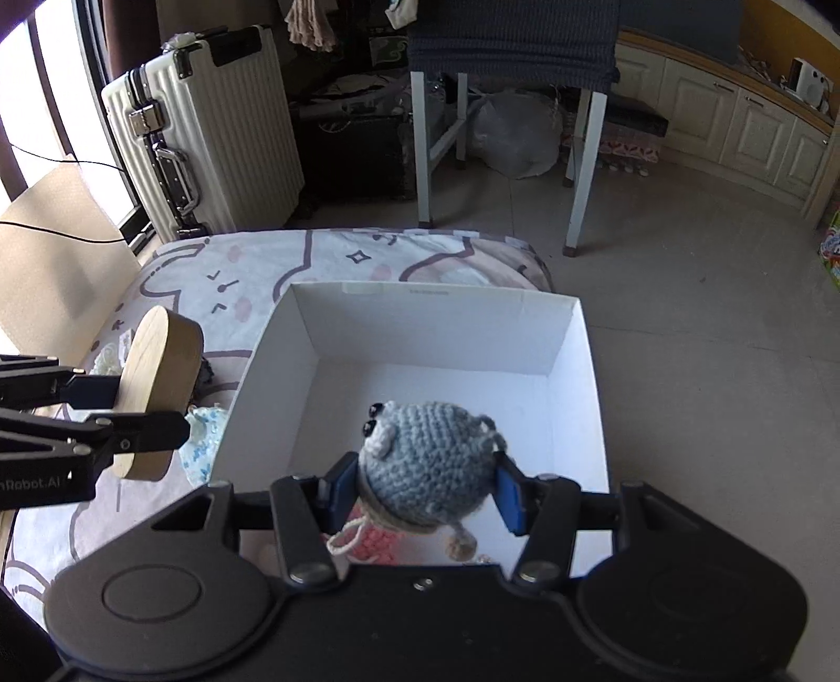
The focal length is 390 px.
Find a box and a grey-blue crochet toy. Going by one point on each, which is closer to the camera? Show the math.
Box: pixel (339, 347), depth ≈ 40.6 cm
Grey-blue crochet toy: pixel (427, 460), depth ≈ 11.4 cm
Comparison: 11.4 < 40.6
Closer: grey-blue crochet toy
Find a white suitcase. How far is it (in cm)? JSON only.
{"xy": [199, 121], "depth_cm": 46.1}
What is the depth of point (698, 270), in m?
0.789
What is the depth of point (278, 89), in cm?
66.1
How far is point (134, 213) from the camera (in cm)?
64.5
